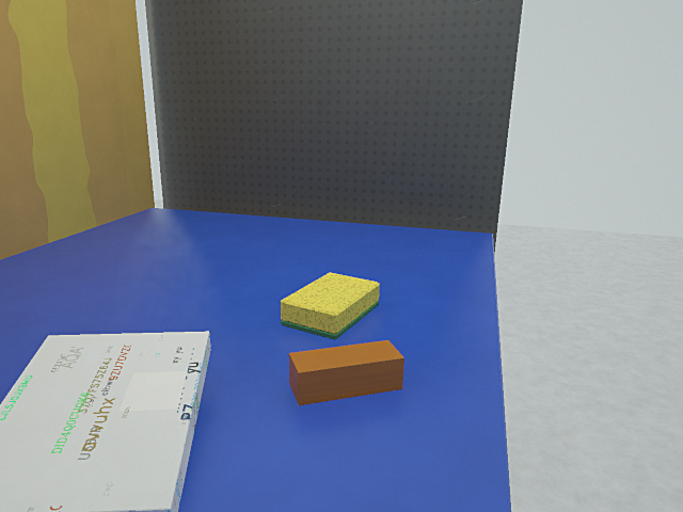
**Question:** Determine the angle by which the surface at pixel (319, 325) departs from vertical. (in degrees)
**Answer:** 2

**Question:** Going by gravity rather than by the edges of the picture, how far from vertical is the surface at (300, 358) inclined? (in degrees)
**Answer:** 90

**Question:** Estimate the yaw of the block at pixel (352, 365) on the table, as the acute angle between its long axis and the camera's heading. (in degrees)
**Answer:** 71

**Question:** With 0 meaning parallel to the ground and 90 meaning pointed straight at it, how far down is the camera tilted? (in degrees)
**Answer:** 18

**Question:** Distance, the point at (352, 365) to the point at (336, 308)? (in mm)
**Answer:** 118

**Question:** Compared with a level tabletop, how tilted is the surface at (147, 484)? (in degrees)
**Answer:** 9

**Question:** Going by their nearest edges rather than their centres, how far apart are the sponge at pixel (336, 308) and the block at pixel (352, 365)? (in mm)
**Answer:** 70

